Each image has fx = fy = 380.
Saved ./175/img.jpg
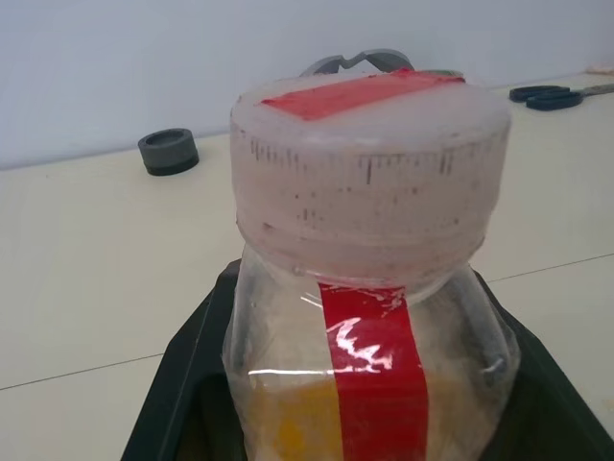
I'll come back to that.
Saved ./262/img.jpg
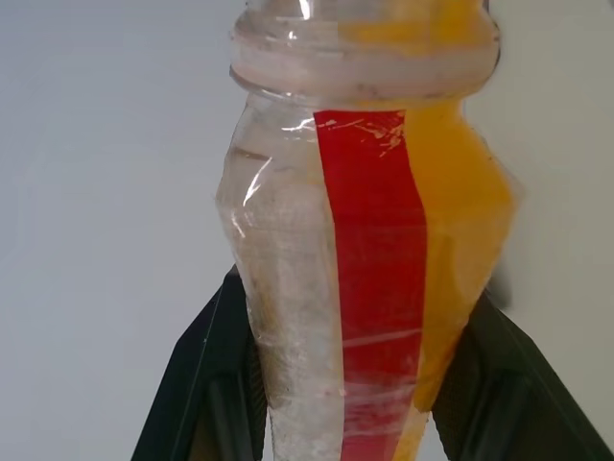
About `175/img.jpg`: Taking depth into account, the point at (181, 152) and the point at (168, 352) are 39.5 centimetres apart.
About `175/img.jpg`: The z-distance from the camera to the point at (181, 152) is 42.7 centimetres.
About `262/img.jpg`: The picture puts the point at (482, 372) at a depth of 6.1 centimetres.
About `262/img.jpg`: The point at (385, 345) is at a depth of 6.2 centimetres.
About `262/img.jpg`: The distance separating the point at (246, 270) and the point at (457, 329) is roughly 3.7 centimetres.
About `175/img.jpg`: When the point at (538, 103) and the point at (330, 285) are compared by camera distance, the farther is the point at (538, 103).
